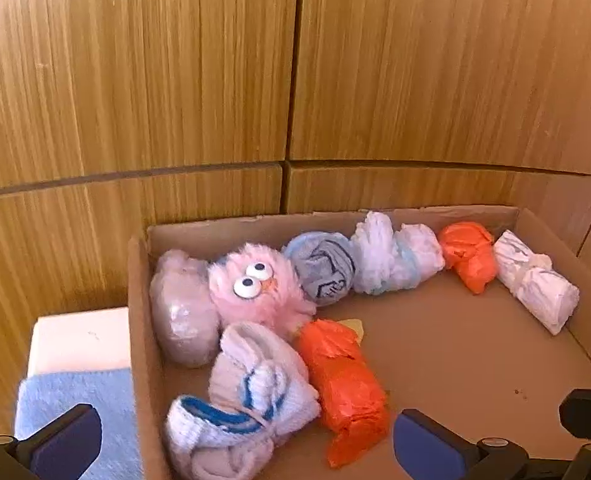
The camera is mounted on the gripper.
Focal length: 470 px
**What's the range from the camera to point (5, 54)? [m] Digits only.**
0.222

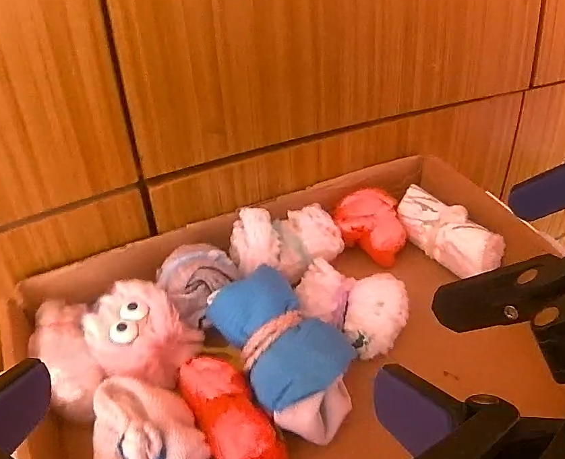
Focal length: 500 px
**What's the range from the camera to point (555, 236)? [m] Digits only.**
0.604

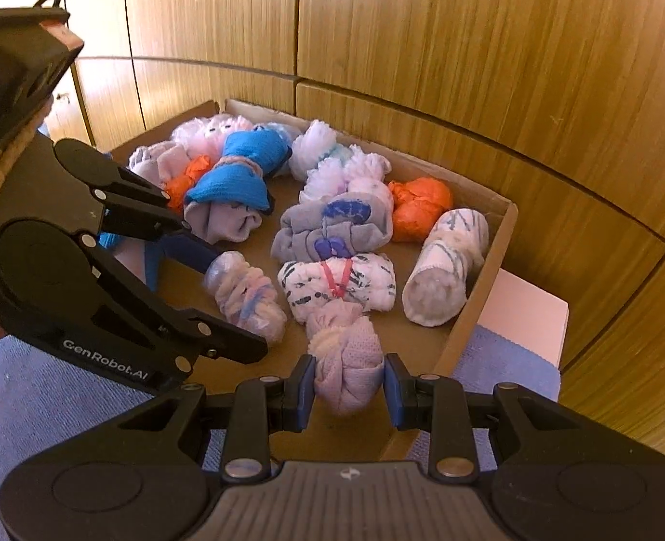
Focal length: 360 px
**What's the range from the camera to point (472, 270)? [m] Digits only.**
0.207

